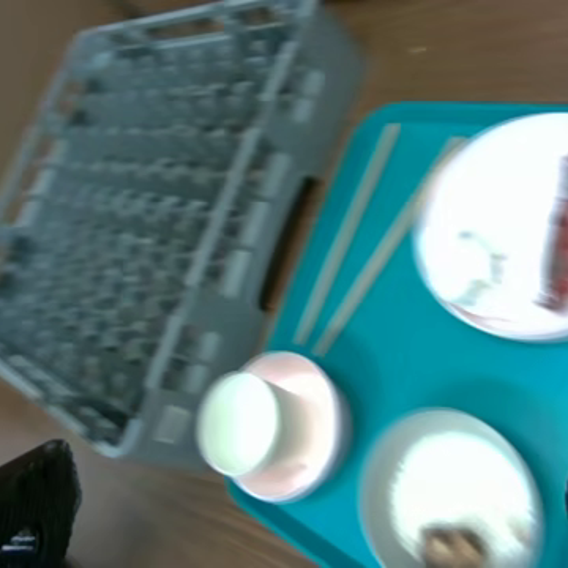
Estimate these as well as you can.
As seen in the photo, which lies farther from the camera: the teal tray or the plate @ (491, 194)?
(a) the plate (b) the teal tray
(a)
How much is the width of the cup?
(a) 8.4 cm (b) 12.2 cm
(a)
